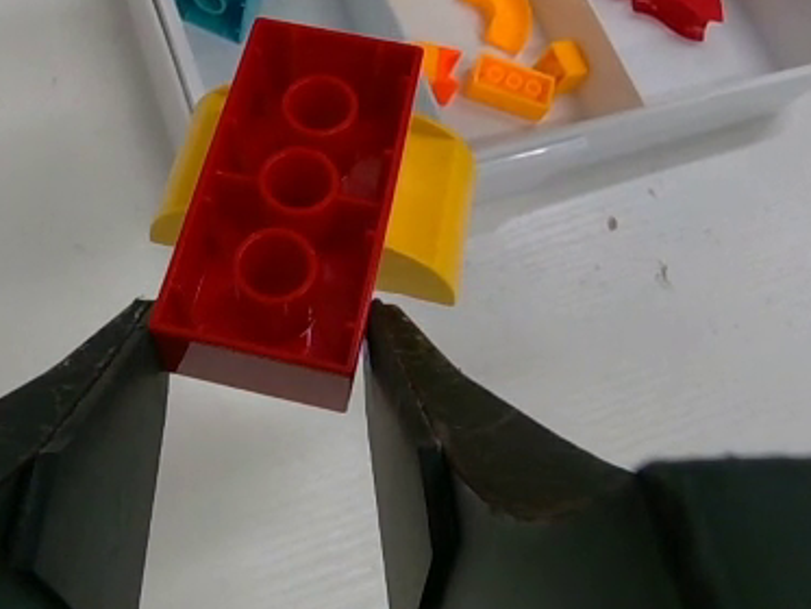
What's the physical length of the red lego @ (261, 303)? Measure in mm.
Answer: 65
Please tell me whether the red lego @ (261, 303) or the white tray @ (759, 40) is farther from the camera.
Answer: white tray
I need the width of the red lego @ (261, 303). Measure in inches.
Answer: 1.2
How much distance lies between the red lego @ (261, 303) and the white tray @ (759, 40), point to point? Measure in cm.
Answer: 33.6
